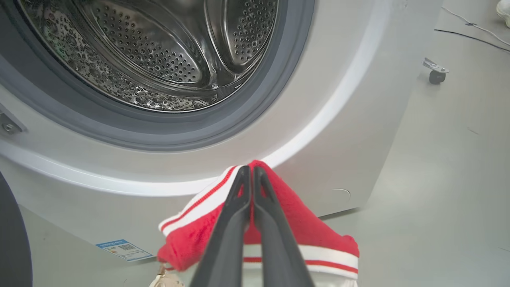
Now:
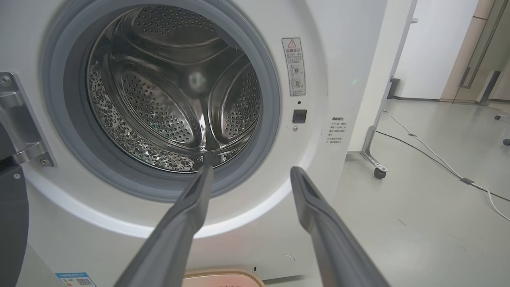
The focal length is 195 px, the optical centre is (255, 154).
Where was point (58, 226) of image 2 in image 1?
[67, 200]
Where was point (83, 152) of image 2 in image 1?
[45, 103]
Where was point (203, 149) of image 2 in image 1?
[215, 86]
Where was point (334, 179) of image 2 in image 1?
[415, 69]
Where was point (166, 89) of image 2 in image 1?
[150, 13]
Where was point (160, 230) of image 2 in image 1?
on the gripper
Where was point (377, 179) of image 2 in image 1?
[434, 85]
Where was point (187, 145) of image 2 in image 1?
[195, 85]
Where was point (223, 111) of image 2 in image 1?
[227, 27]
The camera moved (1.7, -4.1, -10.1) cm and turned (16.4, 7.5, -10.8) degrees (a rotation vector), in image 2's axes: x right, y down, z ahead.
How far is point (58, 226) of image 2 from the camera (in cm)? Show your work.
Match in image 1: (67, 200)
Lens distortion: too large to triangulate
Depth by eye ≈ 30.7 cm
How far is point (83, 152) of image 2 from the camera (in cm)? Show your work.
Match in image 1: (45, 103)
Lens distortion: too large to triangulate
Depth by eye ≈ 27.8 cm
